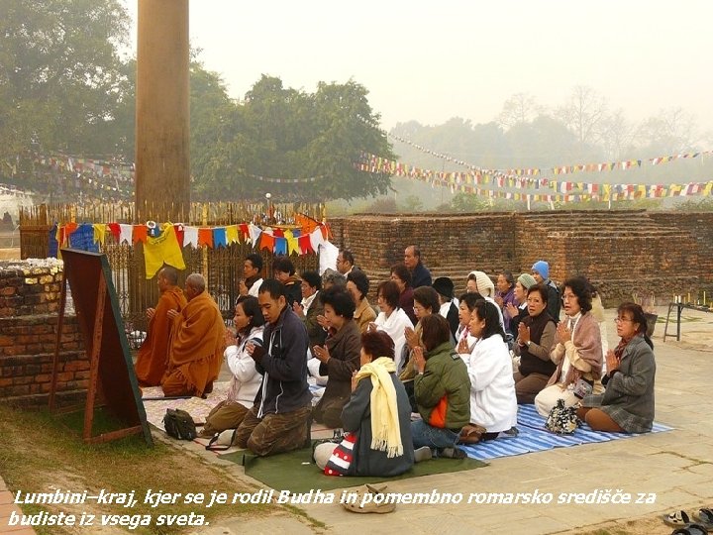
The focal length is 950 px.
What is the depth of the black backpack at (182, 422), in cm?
718.8
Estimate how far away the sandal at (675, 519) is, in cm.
532.4
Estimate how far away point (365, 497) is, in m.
5.48
